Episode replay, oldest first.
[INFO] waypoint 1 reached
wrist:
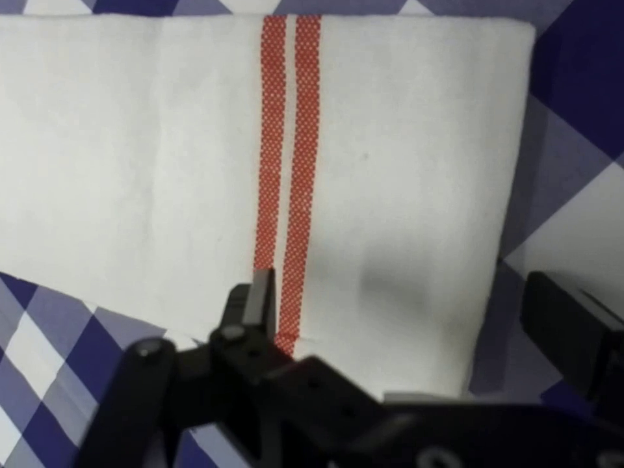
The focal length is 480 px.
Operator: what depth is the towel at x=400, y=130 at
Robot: 16.6 centimeters.
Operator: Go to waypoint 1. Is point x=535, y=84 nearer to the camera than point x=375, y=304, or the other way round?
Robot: Point x=535, y=84.
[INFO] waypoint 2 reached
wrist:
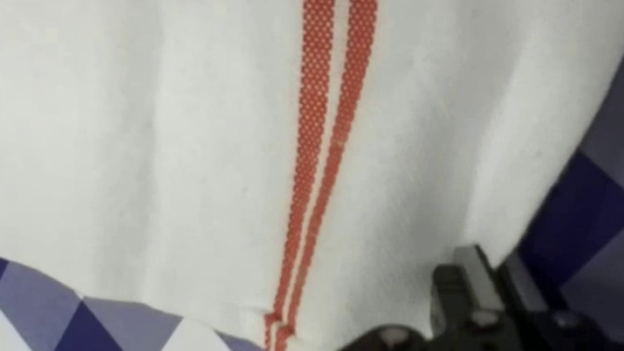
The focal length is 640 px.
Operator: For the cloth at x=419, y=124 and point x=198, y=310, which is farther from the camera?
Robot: Point x=198, y=310.
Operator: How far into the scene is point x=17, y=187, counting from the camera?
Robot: 27.0 centimeters.
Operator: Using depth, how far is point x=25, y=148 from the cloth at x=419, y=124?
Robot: 17.1 centimeters.
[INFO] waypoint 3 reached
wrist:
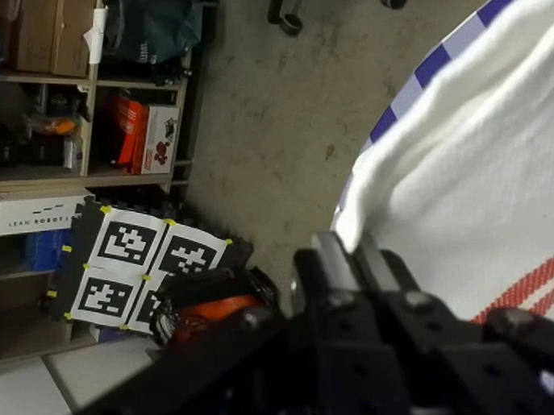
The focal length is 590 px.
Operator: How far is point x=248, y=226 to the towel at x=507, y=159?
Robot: 205.7 centimeters.
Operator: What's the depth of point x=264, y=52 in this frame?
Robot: 205.3 centimeters.
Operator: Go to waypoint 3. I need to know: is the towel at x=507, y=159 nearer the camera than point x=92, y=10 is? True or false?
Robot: True.
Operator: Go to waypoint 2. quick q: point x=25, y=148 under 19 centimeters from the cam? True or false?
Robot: False.
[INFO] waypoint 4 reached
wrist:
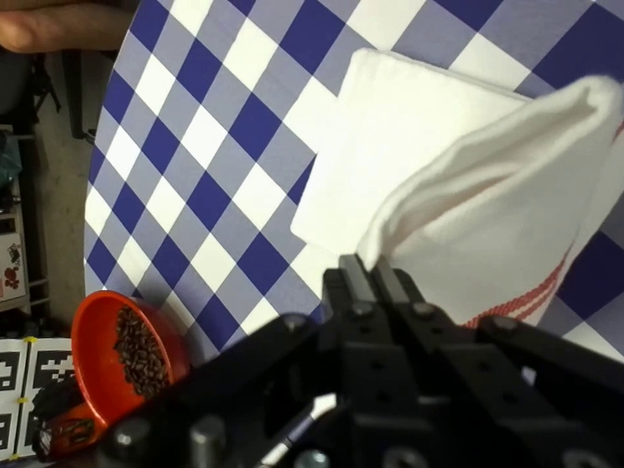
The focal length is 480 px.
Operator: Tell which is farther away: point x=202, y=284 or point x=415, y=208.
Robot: Point x=202, y=284.
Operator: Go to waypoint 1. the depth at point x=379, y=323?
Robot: 18.4 centimeters.
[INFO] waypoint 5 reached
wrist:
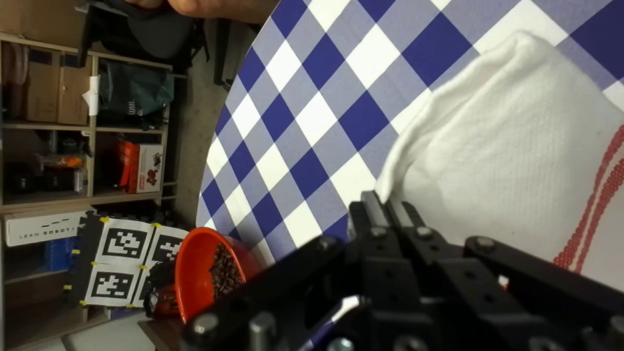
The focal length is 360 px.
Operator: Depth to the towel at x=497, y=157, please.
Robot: 15.1 centimeters.
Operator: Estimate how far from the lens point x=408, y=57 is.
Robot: 31.4 centimeters.
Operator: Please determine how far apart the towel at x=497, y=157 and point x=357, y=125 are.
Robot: 21.0 centimeters.
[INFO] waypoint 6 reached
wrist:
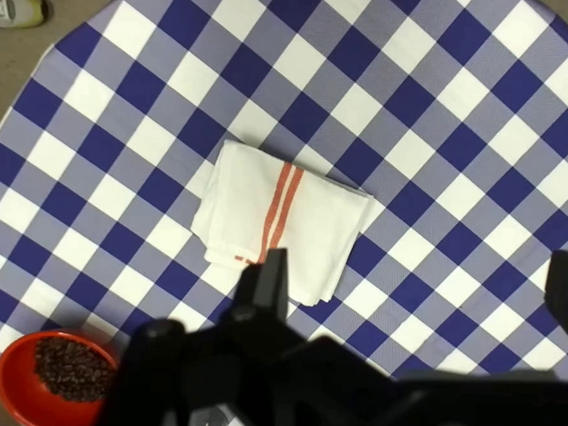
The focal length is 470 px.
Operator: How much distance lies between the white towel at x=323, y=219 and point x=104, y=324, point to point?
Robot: 32.9 centimeters.
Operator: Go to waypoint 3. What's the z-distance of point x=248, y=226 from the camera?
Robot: 220.2 centimeters.
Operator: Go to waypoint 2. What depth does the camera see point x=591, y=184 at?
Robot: 15.6 centimeters.
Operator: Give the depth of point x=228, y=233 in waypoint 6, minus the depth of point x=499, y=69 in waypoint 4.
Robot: 28.7 centimeters.
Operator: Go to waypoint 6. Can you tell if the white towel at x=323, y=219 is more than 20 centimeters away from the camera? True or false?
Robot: True.
